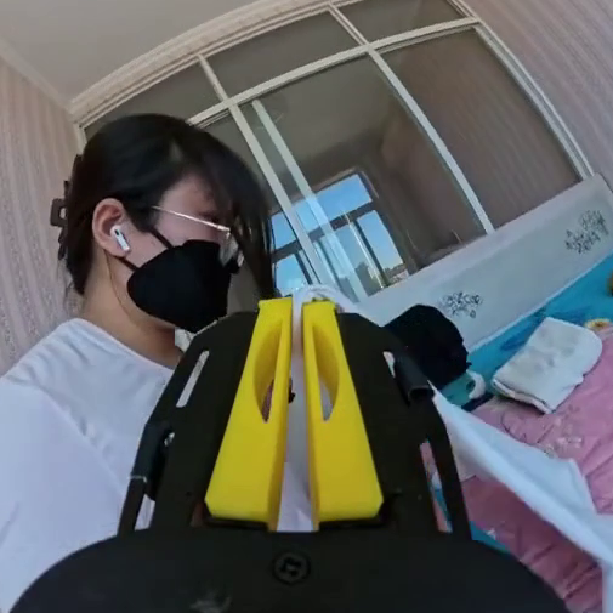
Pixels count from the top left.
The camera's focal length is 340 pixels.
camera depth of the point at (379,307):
1.81 meters
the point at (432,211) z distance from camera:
1.99 meters
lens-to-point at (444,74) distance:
1.93 meters
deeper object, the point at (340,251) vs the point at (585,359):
the point at (340,251)
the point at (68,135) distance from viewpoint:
1.75 meters
